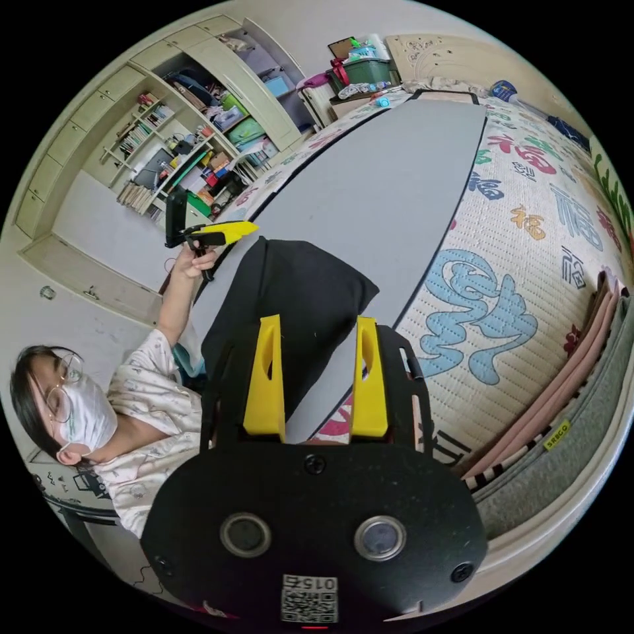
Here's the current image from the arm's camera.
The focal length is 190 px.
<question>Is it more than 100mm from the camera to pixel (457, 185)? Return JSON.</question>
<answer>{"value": true}</answer>
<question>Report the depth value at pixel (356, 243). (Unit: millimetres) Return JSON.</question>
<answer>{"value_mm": 341}</answer>
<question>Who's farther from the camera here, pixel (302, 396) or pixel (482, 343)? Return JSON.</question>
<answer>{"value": "pixel (302, 396)"}</answer>
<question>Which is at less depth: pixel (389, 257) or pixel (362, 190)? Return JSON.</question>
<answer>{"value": "pixel (389, 257)"}</answer>
